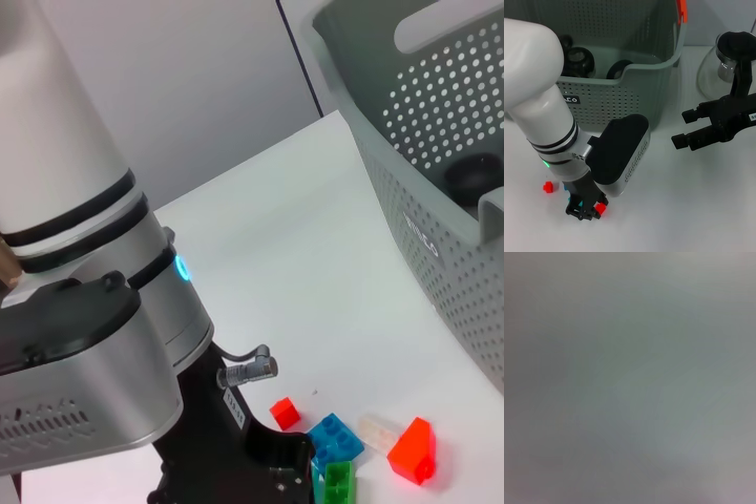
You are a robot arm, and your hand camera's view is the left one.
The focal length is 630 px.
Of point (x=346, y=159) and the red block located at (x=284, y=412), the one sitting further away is point (x=346, y=159).
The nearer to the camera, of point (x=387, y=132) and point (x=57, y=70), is point (x=57, y=70).
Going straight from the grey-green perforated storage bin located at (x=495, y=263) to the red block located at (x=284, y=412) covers 0.21m.
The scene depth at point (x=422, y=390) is 0.41m.
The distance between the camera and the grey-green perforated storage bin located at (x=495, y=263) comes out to 0.26m.
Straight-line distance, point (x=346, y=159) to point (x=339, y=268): 0.18m.
